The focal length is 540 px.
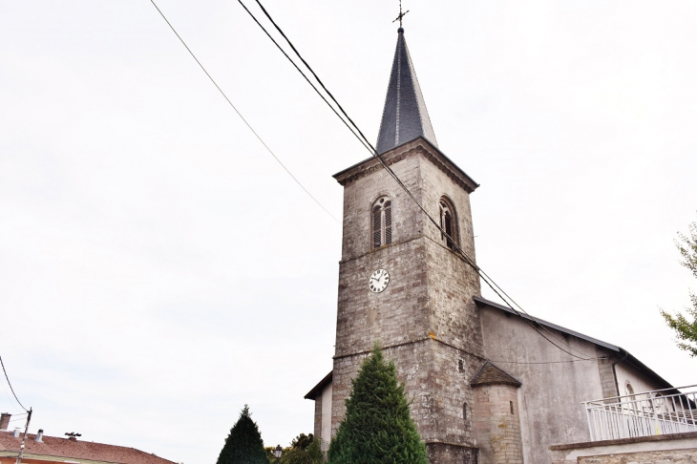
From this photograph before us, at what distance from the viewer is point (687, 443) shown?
846cm

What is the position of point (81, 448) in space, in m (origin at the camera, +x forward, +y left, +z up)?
(31.86, 15.63, -12.67)

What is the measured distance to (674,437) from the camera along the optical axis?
8539mm

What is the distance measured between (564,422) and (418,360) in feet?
14.6

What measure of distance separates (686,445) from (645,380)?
36.8 feet

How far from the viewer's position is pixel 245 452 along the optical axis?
1475 centimetres

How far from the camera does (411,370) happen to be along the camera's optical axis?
1645 centimetres

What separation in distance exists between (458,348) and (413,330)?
5.62ft

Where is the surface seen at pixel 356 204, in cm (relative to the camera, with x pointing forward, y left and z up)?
(2119, -32, 106)

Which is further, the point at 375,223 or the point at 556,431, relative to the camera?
the point at 375,223

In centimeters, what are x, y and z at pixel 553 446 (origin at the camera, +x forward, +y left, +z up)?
(984, -370, -388)

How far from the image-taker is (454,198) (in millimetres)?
21391

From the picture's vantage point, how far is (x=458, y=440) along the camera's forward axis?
51.7 feet

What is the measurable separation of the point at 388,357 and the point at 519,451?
15.3ft

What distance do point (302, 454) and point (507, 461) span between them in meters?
6.35

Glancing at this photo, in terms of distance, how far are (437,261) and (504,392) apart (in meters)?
4.68

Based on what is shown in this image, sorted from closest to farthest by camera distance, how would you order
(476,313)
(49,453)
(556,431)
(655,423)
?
(655,423) → (556,431) → (476,313) → (49,453)

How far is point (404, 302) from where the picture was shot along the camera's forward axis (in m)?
17.7

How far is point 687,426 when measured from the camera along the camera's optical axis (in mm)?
13289

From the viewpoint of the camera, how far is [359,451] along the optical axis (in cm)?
1177

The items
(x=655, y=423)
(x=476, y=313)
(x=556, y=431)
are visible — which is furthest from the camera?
(x=476, y=313)

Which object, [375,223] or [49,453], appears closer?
[375,223]

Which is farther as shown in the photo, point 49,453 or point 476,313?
point 49,453
